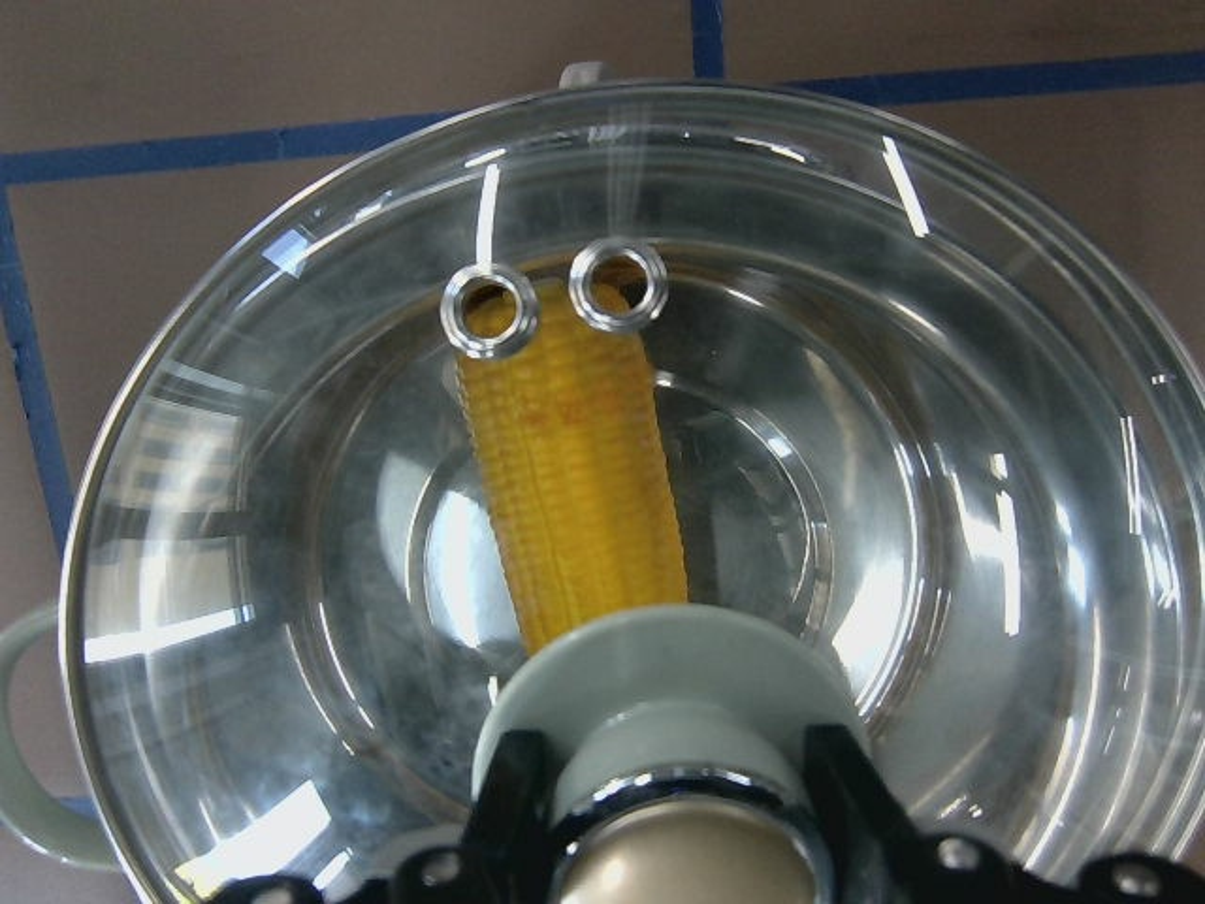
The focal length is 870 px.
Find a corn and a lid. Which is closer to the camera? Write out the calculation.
Corn: at (562, 415), depth ≈ 21.2 cm
Lid: at (838, 422), depth ≈ 26.6 cm
Comparison: 21.2 < 26.6
Closer to the camera: corn
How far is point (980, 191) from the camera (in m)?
0.18
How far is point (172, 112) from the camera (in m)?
0.28
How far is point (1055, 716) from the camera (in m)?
0.22
